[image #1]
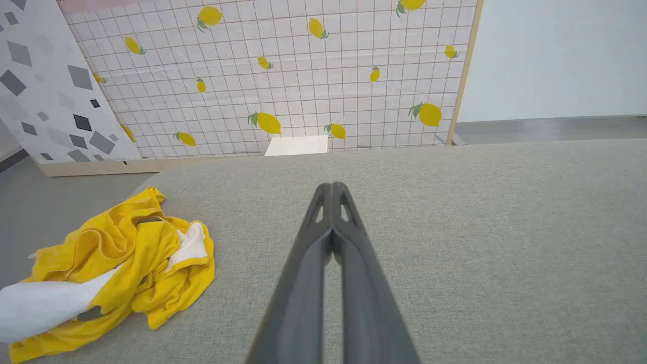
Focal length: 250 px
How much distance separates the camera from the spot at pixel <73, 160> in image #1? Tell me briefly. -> The spot at pixel <73, 160> in image #1 sits about 103.4 centimeters away.
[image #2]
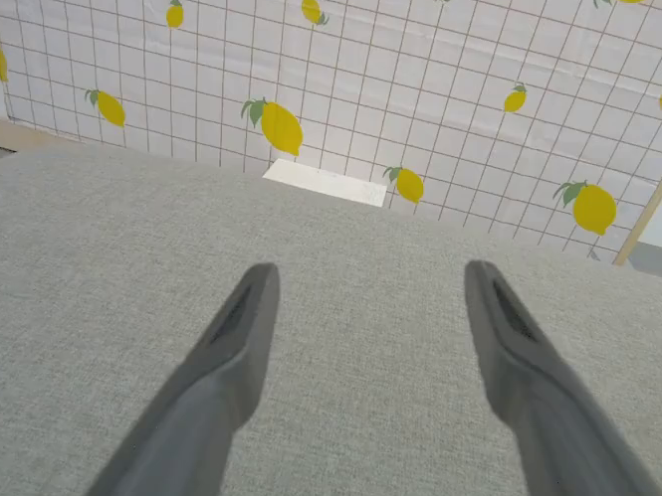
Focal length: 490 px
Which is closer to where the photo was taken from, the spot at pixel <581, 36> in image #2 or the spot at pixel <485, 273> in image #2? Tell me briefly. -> The spot at pixel <485, 273> in image #2 sits closer.
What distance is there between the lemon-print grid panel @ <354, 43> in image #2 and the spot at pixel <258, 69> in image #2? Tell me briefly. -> approx 17.6 centimeters
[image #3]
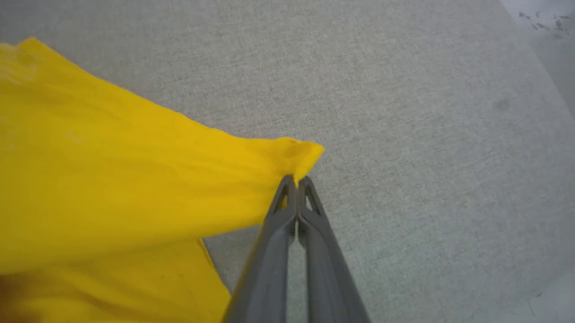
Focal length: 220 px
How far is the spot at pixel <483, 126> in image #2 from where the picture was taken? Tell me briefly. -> Maybe 82.0 centimeters.
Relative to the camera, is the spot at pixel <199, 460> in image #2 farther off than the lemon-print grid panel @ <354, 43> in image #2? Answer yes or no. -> No.
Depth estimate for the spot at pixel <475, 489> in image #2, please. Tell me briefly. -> It's roughly 19.8 centimeters from the lens.
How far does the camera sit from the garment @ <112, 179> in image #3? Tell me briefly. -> 12.2 centimeters, roughly.
